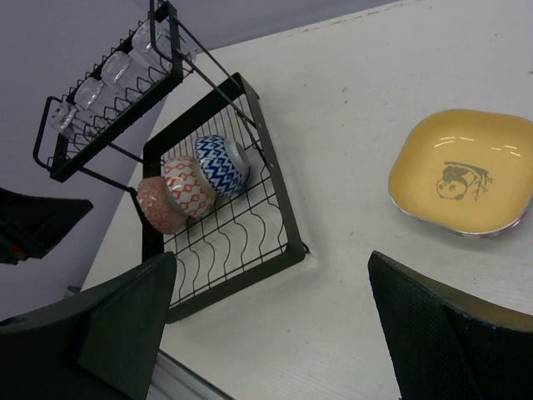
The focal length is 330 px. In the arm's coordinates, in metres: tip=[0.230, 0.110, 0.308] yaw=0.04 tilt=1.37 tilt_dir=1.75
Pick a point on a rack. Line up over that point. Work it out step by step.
Rack: at (226, 250)
Spot straight below the gripper: (415, 316)
Error right in the picture ≈ -0.278 m
Error up in the picture ≈ 0.124 m
Picture right, in the arm's axes = (cos(yaw), sin(yaw)) = (cos(0.04), sin(0.04)) = (0.999, 0.040)
Picture up, in the arm's axes = (-sin(yaw), cos(yaw)) = (-0.040, 0.999)
Move = error right × picture right + error up × picture up = -0.278 × (0.999, 0.040) + 0.124 × (-0.040, 0.999) = (-0.283, 0.113) m
Goal = tip + move = (0.230, 0.110) + (-0.283, 0.113) = (-0.053, 0.223) m
Length of the move = √((-0.283)² + 0.113²) = 0.305 m
Lined up already (within 0.02 m)? 0.305 ≥ 0.02, so no
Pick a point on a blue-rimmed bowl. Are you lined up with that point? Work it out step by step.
Blue-rimmed bowl: at (222, 158)
Spot straight below the gripper: (415, 316)
Error right in the picture ≈ -0.221 m
Error up in the picture ≈ 0.237 m
Picture right, in the arm's axes = (cos(yaw), sin(yaw)) = (cos(0.04), sin(0.04)) = (0.999, 0.040)
Picture up, in the arm's axes = (-sin(yaw), cos(yaw)) = (-0.040, 0.999)
Move = error right × picture right + error up × picture up = -0.221 × (0.999, 0.040) + 0.237 × (-0.040, 0.999) = (-0.230, 0.228) m
Goal = tip + move = (0.230, 0.110) + (-0.230, 0.228) = (0.000, 0.338) m
Length of the move = √((-0.230)² + 0.228²) = 0.324 m
Lined up (within 0.02 m)? 0.324 ≥ 0.02, so no
